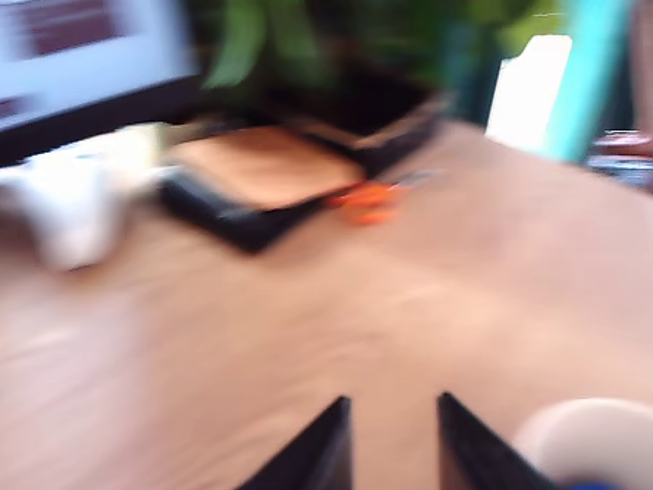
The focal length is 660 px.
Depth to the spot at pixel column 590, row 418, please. about 264 millimeters
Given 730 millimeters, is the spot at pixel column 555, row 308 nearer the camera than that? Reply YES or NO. YES
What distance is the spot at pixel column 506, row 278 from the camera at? about 448 millimeters
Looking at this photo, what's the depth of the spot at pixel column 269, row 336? about 400 millimeters
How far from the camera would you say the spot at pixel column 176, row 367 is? about 380 millimeters
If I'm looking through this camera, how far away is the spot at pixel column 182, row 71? about 412 millimeters
